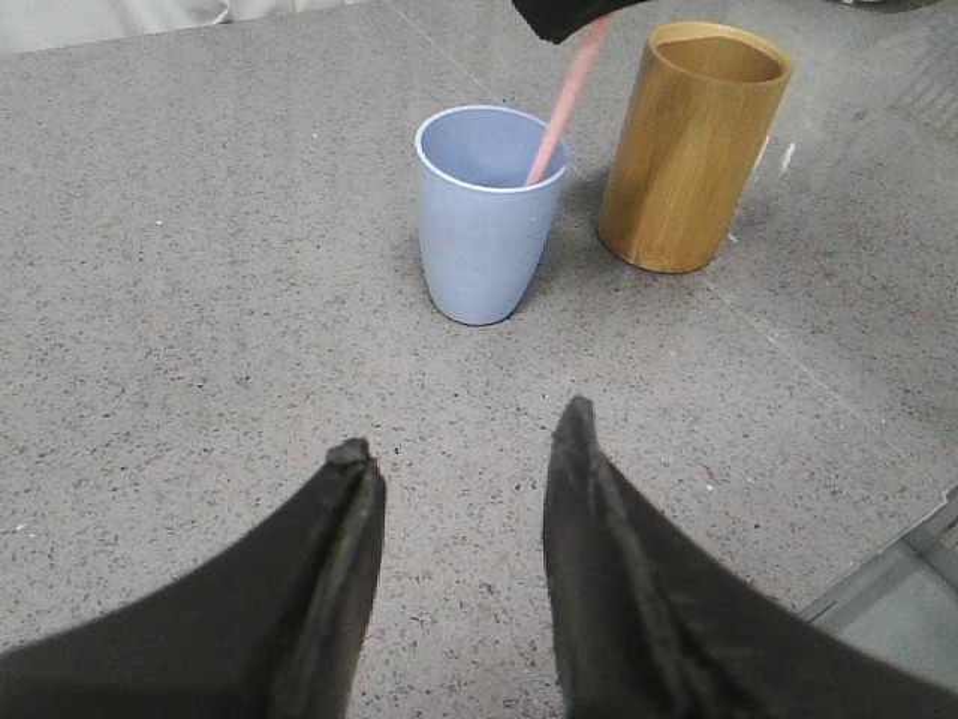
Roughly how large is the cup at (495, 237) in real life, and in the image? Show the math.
Actual size ≈ 11.8 cm
Edges: (490, 107), (499, 321)
Size in pixels = √((499 - 490)² + (321 - 107)²) = 214 px
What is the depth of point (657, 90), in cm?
40.7
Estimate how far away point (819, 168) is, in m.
0.588
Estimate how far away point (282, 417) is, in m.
0.372
